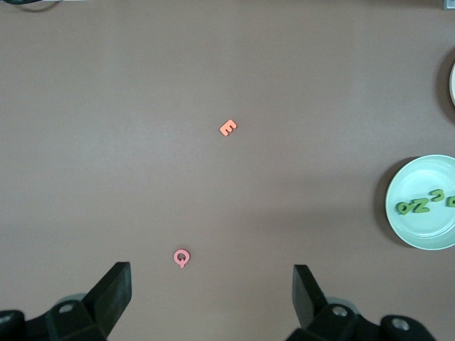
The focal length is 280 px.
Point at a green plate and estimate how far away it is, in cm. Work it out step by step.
Position in the image: (430, 230)
Edges: (420, 158), (420, 248)
Span in the image = 248 − 158 = 90 px
Real span ≈ 18.9 cm
Depth = focal length × real span / span in the image = 280 × 18.9 / 90 = 58.8 cm
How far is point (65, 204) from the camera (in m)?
0.58
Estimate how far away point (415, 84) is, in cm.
57.5
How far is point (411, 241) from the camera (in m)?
0.57
